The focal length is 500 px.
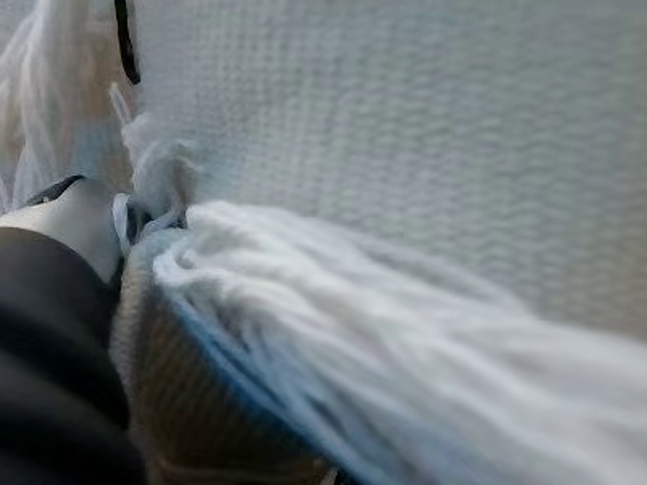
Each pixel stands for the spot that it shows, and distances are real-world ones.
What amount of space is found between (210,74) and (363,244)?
4.6 centimetres

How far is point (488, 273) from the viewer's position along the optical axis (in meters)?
0.084

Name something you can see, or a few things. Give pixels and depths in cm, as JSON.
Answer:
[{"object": "cushion", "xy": [459, 70], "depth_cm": 8.4}]

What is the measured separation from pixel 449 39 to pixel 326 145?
2.3 centimetres

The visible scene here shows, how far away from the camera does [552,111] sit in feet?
0.270

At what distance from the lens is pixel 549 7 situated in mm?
82

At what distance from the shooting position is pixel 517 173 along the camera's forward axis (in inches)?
3.29

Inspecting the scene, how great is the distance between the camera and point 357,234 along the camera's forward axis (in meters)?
0.088

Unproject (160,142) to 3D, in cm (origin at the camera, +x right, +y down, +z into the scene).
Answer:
(-3.4, -2.1, 10.2)

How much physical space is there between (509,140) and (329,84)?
0.094ft

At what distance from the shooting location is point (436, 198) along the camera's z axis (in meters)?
0.086

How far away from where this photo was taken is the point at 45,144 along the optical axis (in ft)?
0.365

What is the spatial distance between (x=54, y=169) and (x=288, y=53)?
0.063 m

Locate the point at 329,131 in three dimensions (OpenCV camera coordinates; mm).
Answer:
(1, -19, 90)

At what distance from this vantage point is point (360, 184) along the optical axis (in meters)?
0.088
